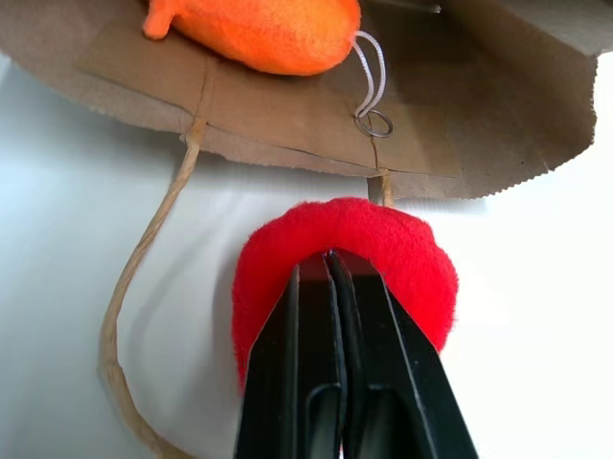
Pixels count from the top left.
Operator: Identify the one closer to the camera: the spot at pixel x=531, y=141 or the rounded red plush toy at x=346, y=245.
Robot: The rounded red plush toy at x=346, y=245.
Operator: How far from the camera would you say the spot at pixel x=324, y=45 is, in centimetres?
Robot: 15.0 centimetres.
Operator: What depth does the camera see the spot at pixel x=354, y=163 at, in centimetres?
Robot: 15.6 centimetres.
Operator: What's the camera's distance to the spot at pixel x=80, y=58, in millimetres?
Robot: 126 millimetres.
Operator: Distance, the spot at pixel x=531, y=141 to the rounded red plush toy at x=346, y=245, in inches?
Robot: 4.6 inches.
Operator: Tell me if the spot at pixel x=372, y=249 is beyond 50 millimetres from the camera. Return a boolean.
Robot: True
